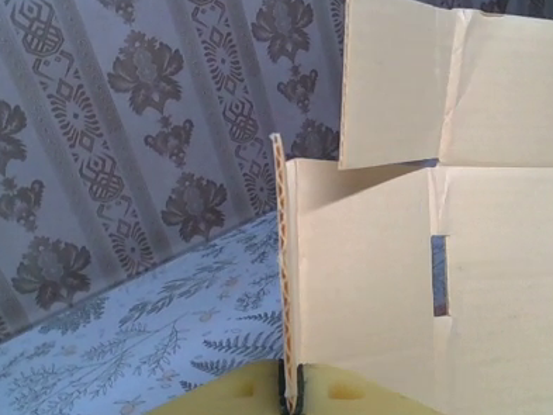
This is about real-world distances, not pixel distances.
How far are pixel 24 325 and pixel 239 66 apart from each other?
30.8 centimetres

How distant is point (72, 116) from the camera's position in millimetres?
460

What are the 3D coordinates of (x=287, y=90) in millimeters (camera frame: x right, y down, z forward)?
(11, -118, 548)

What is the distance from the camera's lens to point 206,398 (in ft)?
0.256

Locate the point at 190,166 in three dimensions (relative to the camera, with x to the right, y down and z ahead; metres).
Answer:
(-0.082, -0.039, 0.524)

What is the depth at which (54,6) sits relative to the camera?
42.8cm

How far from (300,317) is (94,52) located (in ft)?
1.313

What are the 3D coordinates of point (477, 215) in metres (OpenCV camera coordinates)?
(0.051, 0.002, 0.139)

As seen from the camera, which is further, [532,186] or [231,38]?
[231,38]

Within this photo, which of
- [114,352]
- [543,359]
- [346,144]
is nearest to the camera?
[346,144]

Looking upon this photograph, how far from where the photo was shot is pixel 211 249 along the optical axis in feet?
1.646

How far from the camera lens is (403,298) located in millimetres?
130

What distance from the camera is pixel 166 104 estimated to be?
49.5 cm

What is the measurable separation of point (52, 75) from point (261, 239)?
22.3cm

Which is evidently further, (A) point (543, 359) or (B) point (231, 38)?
(B) point (231, 38)

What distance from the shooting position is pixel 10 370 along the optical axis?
1.366 ft

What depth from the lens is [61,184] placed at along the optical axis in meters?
0.473

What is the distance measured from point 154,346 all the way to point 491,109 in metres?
0.324

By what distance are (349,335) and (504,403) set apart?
0.157ft

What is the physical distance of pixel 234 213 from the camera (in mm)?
561

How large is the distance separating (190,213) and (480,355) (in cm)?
42.5

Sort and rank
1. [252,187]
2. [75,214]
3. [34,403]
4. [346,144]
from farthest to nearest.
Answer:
[252,187]
[75,214]
[34,403]
[346,144]

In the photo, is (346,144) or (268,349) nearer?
(346,144)
